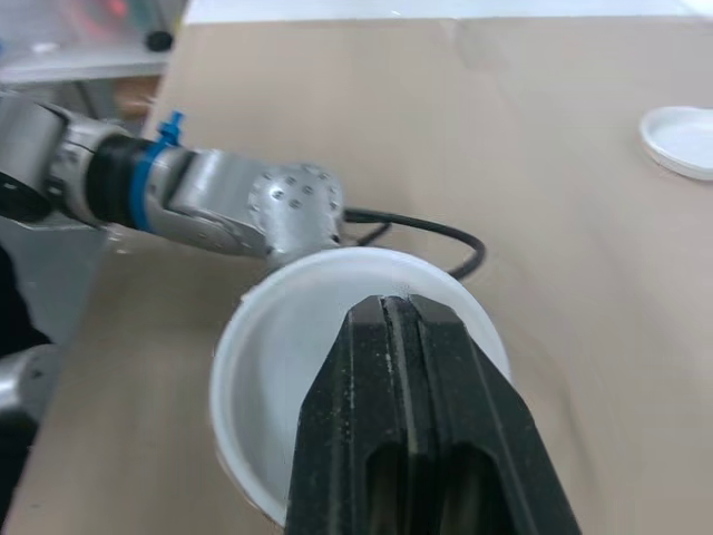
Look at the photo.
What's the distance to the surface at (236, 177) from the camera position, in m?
The surface at (236, 177) sits about 0.247 m away.
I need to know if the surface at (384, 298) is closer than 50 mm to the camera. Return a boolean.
False
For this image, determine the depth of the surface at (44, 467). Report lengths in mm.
I'd estimate 232 mm.
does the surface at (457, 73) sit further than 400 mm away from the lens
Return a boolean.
True
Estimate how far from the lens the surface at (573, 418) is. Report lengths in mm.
261 mm from the camera.
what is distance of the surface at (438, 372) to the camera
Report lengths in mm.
Roughly 63 mm.
